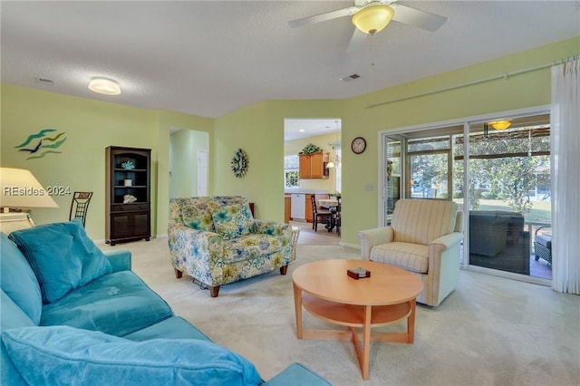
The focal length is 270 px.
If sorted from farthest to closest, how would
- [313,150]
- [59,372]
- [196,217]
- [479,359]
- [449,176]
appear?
[313,150]
[449,176]
[196,217]
[479,359]
[59,372]

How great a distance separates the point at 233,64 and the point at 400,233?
2974 millimetres

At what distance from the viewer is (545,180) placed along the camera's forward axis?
3104 millimetres

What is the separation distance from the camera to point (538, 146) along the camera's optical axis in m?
3.15

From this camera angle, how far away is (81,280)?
1687 millimetres

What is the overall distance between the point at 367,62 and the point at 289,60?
39.3 inches

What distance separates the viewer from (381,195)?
4.47 meters

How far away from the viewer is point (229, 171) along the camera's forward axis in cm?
602

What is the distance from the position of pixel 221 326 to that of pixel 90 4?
2959 mm

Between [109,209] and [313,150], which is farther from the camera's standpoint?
[313,150]

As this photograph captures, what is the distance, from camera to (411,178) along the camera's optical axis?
434cm

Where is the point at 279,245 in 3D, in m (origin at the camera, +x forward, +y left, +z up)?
(3.17, 0.12, -0.61)

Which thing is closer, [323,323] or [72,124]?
[323,323]

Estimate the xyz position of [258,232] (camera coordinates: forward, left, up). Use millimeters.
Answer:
(3473, 400, -504)

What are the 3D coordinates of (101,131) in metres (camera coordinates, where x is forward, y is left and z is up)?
(5.16, 3.57, 1.16)

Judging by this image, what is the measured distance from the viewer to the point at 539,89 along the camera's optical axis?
3.07m

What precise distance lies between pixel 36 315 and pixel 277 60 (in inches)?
129

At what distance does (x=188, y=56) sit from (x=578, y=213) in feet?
15.3

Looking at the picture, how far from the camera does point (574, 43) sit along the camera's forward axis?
9.50 ft

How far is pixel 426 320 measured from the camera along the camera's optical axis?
7.23 feet

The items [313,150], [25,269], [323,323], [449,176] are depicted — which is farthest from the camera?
[313,150]

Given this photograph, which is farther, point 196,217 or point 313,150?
point 313,150

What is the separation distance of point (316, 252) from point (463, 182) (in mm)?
2334
